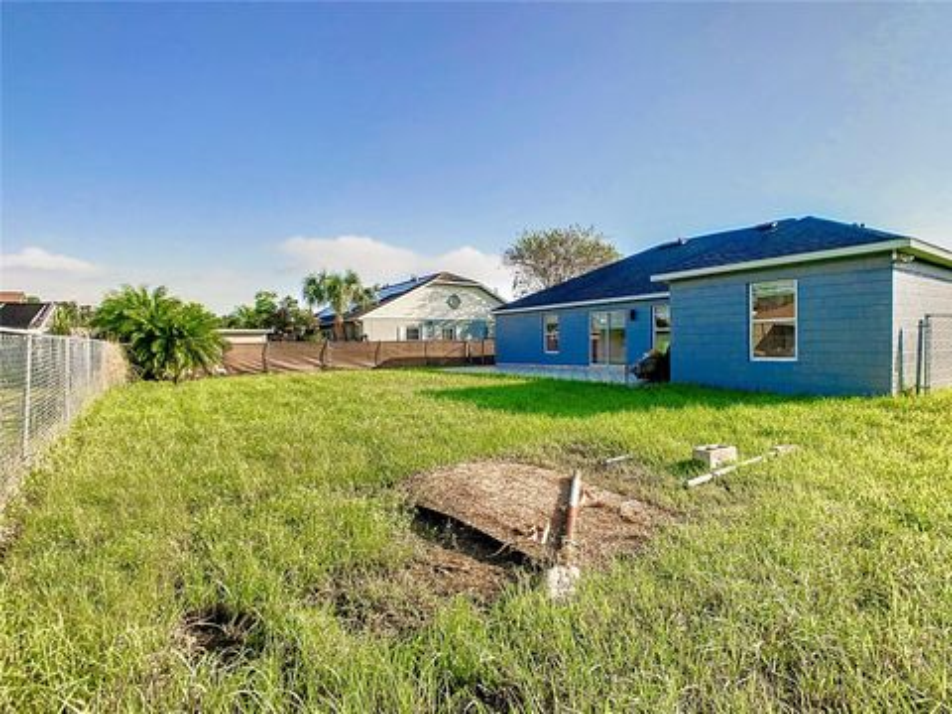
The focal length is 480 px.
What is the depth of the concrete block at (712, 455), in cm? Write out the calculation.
Opposite edges: (692, 455), (738, 455)
Physical size ≈ 42.2 cm
Size in pixels = 738 - 692 = 46 px
Distance from the camera = focal length · physical size / size in pixels = 480 · 42.2 / 46 = 440.3 cm
